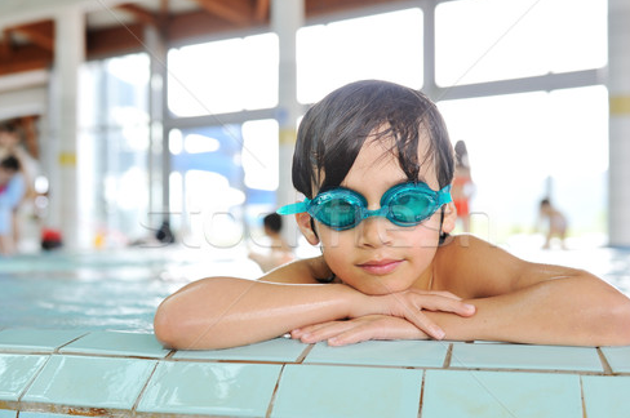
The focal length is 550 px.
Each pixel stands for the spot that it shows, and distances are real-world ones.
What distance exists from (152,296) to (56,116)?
1528 centimetres

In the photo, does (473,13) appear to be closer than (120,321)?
No

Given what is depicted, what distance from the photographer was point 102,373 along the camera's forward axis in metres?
1.09

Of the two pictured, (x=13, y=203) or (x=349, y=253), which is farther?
(x=13, y=203)

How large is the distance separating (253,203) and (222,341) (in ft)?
44.5

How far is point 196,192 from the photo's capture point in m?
15.5

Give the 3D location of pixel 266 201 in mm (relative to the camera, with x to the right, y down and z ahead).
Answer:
(-1251, -181, 14272)

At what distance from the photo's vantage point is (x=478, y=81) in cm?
1145

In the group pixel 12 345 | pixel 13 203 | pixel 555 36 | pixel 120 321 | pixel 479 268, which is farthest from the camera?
pixel 555 36

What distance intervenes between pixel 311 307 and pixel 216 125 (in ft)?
45.5

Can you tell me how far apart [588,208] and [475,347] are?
1236 cm

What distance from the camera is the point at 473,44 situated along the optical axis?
24.9 feet

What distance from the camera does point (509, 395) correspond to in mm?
889

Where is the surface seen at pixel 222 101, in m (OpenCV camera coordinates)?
(-2.28, -2.66, 13.68)

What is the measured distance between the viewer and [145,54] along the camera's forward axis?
1498 centimetres

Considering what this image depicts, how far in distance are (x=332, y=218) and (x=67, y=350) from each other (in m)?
0.64

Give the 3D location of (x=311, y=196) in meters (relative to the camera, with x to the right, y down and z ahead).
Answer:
(-0.01, -0.03, 1.44)

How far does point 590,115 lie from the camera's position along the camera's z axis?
1004cm

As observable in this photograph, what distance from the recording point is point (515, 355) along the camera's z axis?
3.40 feet

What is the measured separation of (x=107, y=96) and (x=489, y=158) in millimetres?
11512

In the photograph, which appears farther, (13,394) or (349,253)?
(349,253)

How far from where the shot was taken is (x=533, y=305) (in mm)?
1167

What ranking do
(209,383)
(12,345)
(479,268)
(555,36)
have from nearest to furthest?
1. (209,383)
2. (12,345)
3. (479,268)
4. (555,36)
